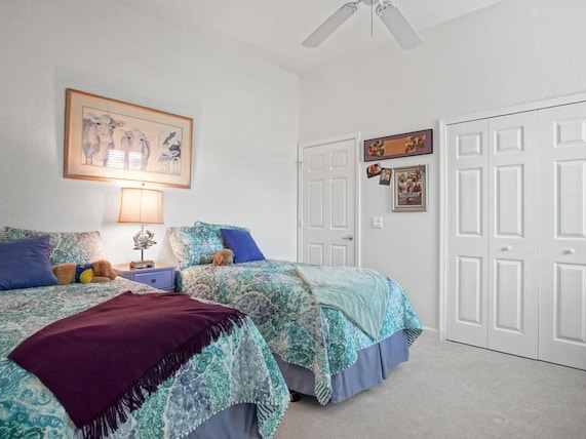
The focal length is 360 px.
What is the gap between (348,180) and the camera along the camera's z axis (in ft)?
13.6

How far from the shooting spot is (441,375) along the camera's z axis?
2502 millimetres

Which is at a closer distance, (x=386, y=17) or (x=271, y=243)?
(x=386, y=17)

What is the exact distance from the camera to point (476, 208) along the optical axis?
317 centimetres

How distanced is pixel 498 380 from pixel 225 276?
2.05m

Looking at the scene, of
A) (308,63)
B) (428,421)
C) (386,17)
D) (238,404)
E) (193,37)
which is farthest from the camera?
(308,63)

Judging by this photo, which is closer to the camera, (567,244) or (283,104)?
(567,244)

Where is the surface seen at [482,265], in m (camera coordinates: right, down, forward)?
(1.67, 0.40, 3.12)

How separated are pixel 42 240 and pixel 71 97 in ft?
4.00

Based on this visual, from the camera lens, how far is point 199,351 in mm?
1378

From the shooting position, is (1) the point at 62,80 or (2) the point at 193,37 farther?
(2) the point at 193,37

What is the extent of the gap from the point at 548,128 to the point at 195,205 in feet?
10.5

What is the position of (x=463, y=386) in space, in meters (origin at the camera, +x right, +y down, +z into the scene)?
(1.12, 1.10, 2.33)

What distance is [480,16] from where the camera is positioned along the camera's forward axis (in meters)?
3.15

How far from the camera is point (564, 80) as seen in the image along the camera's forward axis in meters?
2.74

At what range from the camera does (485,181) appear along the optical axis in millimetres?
3108

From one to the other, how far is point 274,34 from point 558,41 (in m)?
2.49

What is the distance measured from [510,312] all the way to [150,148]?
11.4 feet

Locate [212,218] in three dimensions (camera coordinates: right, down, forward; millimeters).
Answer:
(-847, -5, 3848)

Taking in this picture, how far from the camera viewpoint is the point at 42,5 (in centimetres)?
277

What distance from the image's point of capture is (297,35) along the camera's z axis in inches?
144

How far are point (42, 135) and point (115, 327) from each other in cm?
218

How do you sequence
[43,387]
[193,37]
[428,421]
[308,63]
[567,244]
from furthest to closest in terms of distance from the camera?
1. [308,63]
2. [193,37]
3. [567,244]
4. [428,421]
5. [43,387]
